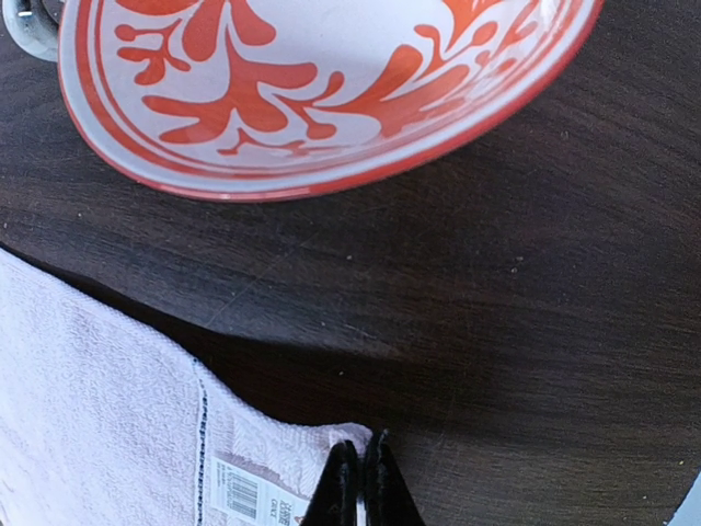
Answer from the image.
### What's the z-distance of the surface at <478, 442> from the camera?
about 10.4 centimetres

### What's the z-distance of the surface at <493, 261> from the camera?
about 10.0 centimetres

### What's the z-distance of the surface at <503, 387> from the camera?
about 10.2 centimetres

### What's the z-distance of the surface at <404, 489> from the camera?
about 6.8 centimetres

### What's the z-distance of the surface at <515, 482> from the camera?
about 10.2 centimetres

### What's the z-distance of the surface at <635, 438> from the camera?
about 9.4 centimetres

